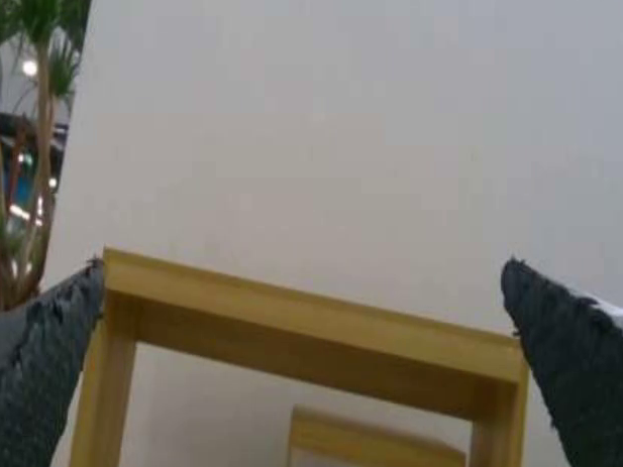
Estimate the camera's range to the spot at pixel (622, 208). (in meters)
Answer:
2.240 meters.
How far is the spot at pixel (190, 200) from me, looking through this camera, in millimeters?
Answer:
2195 millimeters.
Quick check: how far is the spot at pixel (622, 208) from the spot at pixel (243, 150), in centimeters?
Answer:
165.5 centimeters.
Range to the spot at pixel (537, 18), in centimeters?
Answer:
236.3 centimeters.
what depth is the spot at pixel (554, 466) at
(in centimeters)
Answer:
205.7 centimeters.
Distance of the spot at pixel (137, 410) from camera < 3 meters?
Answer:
Yes.
